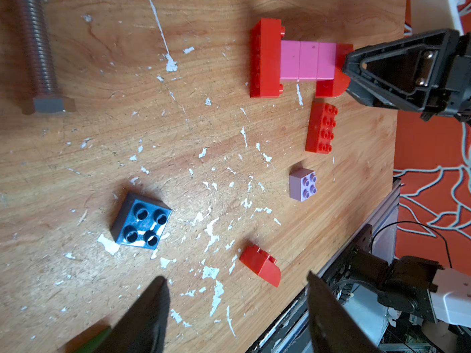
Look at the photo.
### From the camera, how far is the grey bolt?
4.8 inches

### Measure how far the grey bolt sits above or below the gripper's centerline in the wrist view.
3.4 inches up

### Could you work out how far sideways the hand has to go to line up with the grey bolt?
4.2 inches left

